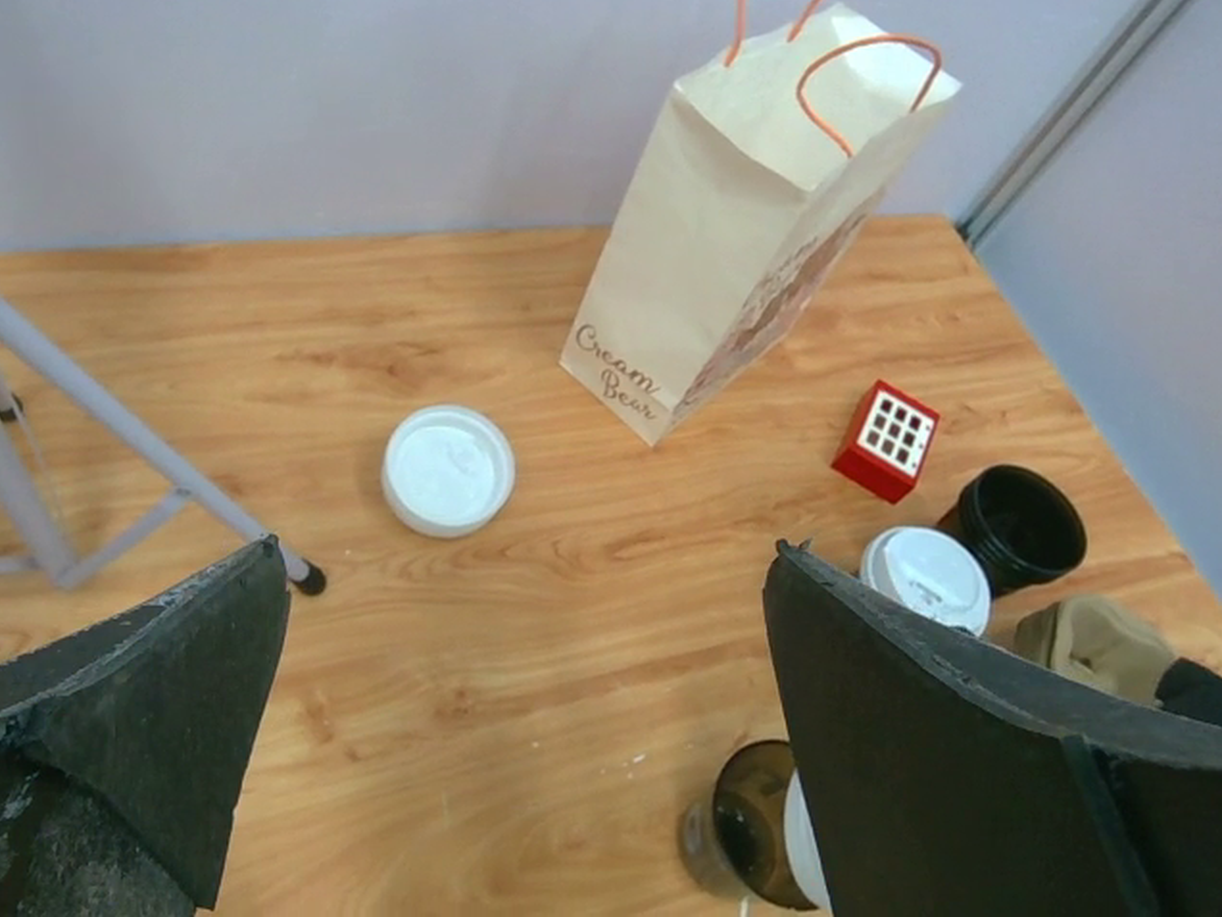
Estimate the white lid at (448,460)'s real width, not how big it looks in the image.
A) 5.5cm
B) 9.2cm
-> B
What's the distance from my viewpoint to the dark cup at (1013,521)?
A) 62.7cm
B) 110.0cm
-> A
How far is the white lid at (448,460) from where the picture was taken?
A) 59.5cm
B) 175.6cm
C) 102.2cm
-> A
